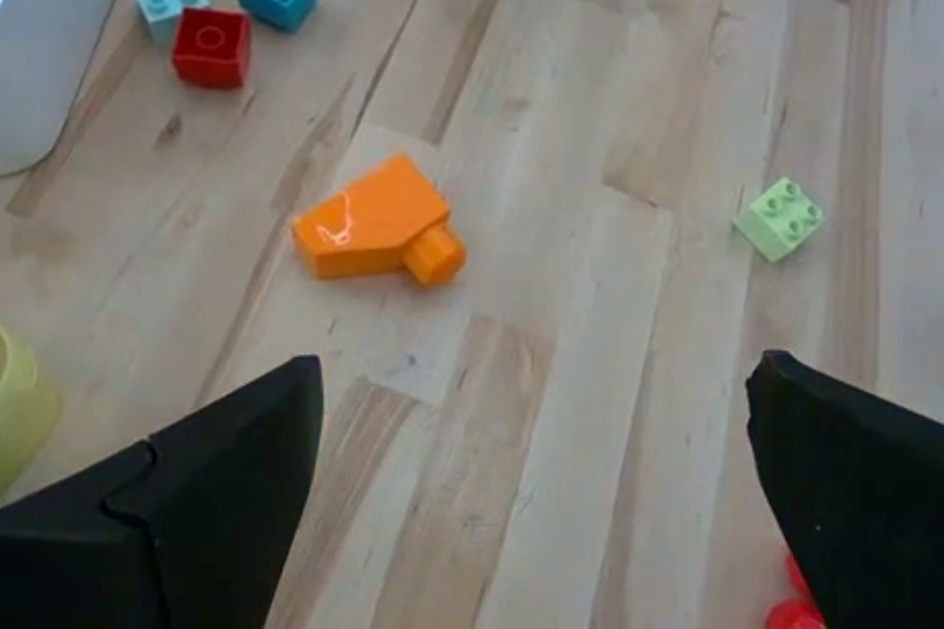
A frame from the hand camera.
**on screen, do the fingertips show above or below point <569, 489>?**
The fingertips appear above point <569, 489> in the image.

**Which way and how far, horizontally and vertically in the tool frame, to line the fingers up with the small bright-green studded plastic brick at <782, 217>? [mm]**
Aligning the claw with the small bright-green studded plastic brick at <782, 217> in gripper coordinates takes 152 mm to the right and 40 mm down.

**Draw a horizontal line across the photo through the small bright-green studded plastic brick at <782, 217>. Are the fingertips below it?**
Yes.

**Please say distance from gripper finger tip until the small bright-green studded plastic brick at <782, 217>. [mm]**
The fingertips are 286 mm from the small bright-green studded plastic brick at <782, 217>.

